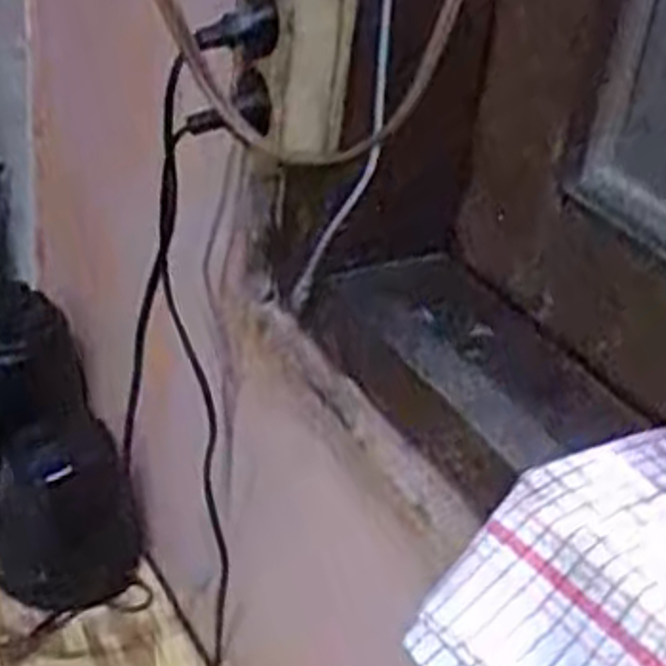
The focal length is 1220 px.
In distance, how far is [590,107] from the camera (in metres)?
0.62

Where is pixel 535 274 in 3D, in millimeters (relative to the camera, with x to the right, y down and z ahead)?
(106, -30, 642)

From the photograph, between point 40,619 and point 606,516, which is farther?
point 40,619

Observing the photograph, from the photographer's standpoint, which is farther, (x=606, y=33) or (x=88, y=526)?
(x=88, y=526)

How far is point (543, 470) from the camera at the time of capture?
53.8 centimetres

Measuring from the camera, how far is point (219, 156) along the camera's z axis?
662mm

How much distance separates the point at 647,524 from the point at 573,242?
17.7 cm

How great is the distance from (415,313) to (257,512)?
22.9cm

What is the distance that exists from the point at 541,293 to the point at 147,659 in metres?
0.46

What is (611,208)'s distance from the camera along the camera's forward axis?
0.62 m

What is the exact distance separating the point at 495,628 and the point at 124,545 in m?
0.52

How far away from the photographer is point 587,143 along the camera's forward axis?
0.62 metres

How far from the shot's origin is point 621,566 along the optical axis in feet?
1.62

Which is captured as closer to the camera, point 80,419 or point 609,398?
point 609,398

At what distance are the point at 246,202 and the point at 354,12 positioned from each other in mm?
143

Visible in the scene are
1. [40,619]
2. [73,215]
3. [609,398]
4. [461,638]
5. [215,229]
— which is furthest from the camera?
[73,215]

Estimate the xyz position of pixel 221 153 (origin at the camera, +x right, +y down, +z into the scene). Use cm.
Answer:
(-6.0, -9.6, 65.8)

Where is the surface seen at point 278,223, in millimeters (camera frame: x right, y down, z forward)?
(-32, -63, 710)

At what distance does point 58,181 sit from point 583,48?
0.63m

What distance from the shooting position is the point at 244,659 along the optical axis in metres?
0.88

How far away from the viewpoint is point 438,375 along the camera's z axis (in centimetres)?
62.1

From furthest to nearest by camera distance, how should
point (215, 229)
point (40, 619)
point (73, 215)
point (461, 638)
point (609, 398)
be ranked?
point (73, 215) → point (40, 619) → point (215, 229) → point (609, 398) → point (461, 638)

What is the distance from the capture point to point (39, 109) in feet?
3.42
